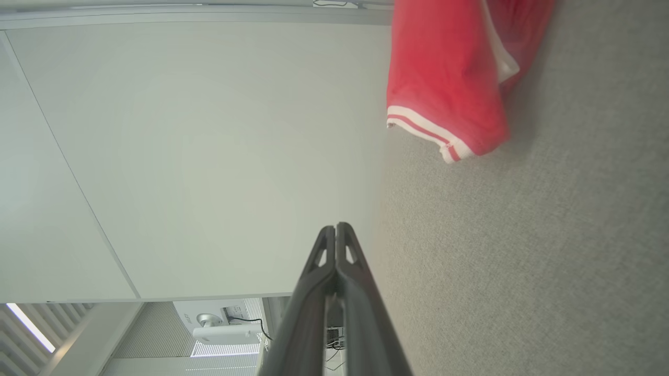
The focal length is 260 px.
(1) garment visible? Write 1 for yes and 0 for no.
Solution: 1
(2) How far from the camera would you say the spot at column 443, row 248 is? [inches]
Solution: 9.6 in
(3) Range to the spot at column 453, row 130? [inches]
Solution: 6.3 in
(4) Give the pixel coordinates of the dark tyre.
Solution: can't see any dark tyre
